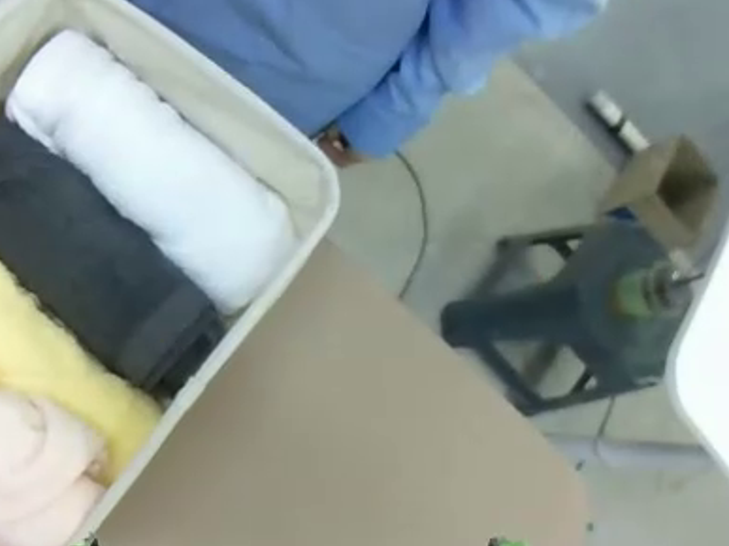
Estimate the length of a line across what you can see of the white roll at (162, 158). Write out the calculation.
Actual span ≈ 6.7 cm
Endpoints: (117, 209), (192, 127)
Span in pixels = √((192 − 117)² + (209 − 127)²) = 111 px
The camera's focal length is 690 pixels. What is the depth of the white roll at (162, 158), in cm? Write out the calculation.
Distance from the camera = focal length × actual span / span in pixels = 690 × 6.7 / 111 = 41.6 cm
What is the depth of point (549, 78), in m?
1.64
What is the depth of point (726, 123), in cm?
177.3
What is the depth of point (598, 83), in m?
1.68
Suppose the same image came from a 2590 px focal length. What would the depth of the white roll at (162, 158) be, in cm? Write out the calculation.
Distance from the camera = focal length × actual span / span in pixels = 2590 × 6.7 / 111 = 156.3 cm
